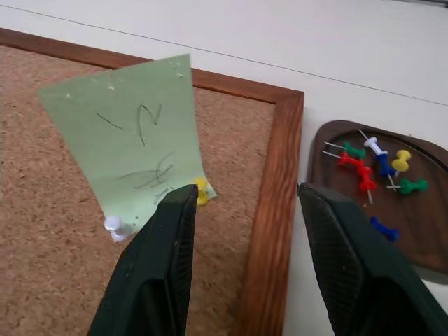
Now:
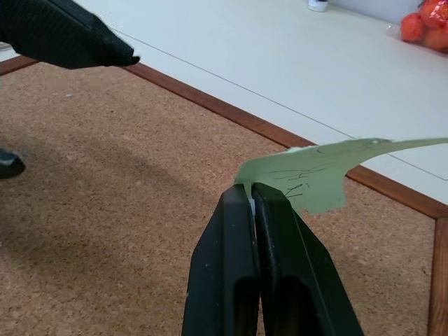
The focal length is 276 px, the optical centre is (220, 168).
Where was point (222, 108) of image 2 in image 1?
[36, 44]
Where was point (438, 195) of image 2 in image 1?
[285, 84]
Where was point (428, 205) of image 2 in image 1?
[267, 92]
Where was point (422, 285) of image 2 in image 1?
[256, 166]
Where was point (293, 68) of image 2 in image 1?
out of view
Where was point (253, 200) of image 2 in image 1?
on the gripper
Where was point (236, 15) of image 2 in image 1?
out of view
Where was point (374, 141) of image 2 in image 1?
moved
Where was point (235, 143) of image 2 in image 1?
[52, 78]
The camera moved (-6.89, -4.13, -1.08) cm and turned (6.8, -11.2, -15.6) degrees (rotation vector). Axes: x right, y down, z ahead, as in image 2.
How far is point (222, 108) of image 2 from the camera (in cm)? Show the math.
In image 1: (36, 44)
Lens distortion: small
Without the rotation = (36, 44) rotated by (-6.8, 11.2, 15.6) degrees = (141, 59)
Shift in x = 141 − 222 = -81 px
Pixels from centre = 141 − 220 = -79 px
Depth = (focal length × move right − pixels from centre × move ahead) / shift = (276 × (-6.89) − (-79) × (-1.08)) / (-81) = (-1901.64 − 85.32) / (-81) = -1986.96 / (-81) = 24.5 cm
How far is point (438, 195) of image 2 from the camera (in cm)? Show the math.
In image 1: (285, 84)
Lens distortion: small
Without the rotation = (285, 84) rotated by (-6.8, 11.2, 15.6) degrees = (360, 142)
Shift in x = 360 − 438 = -78 px
Pixels from centre = 360 − 220 = 140 px
Depth = (focal length × move right − pixels from centre × move ahead) / shift = (276 × (-6.89) − 140 × (-1.08)) / (-78) = (-1901.64 − (-151.2)) / (-78) = -1750.44 / (-78) = 22.4 cm
